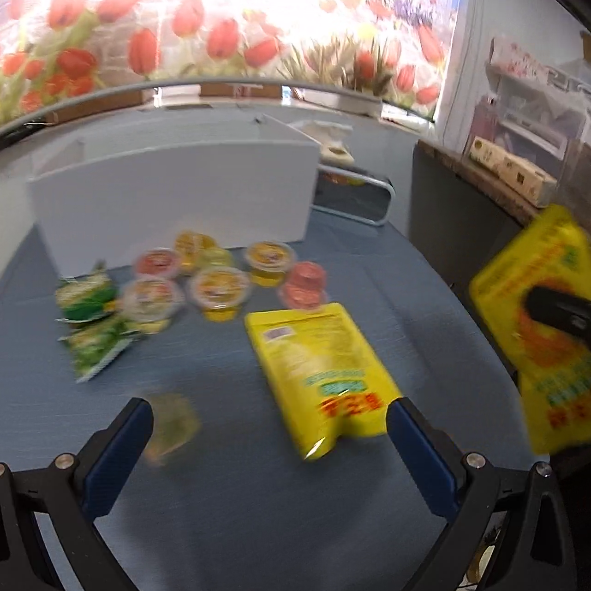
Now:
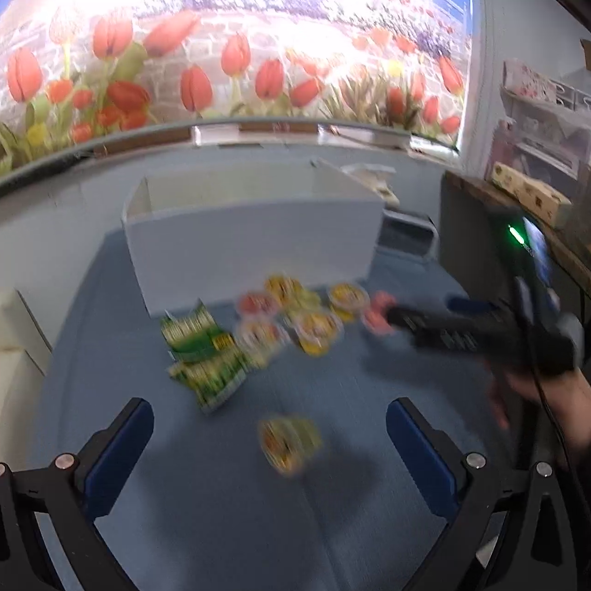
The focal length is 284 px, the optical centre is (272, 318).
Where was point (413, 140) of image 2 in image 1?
[385, 108]
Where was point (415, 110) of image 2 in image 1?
[388, 77]
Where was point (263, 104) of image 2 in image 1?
[215, 64]
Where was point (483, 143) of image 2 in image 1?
[463, 117]
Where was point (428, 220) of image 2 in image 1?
[386, 181]
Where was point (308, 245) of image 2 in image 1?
[223, 196]
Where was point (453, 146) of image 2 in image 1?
[429, 118]
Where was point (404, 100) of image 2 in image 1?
[375, 64]
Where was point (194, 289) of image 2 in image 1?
[99, 250]
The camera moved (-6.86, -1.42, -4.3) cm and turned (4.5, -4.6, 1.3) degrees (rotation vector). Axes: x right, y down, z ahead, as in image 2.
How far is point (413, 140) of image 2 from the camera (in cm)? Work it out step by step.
Same point in image 1: (385, 108)
Lens distortion: too large to triangulate
Depth ≈ 65.3 cm
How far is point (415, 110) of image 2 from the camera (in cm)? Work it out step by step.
Same point in image 1: (388, 77)
Lens distortion: too large to triangulate
Depth ≈ 52.7 cm
